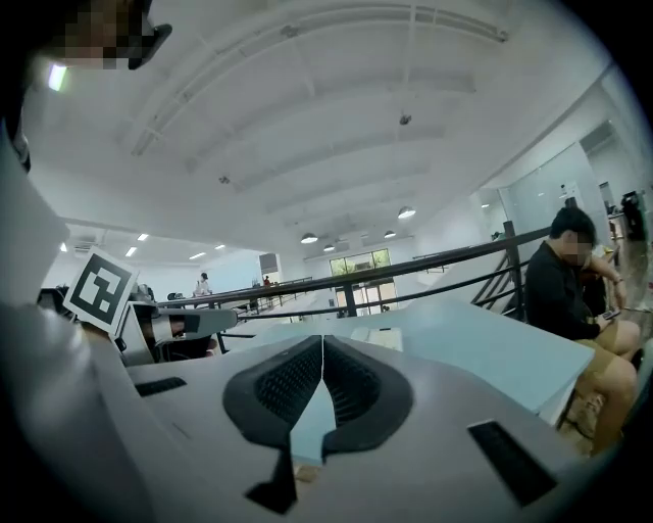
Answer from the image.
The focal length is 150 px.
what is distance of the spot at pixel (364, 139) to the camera 2.91 m
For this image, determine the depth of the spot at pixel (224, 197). 3.54 m
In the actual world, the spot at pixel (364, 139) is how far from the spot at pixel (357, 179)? 1.43 m
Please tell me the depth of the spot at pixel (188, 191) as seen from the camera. 2.66 m
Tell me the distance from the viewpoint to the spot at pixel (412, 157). 3.45 m
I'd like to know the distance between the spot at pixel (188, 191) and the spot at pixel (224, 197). 1.00 m
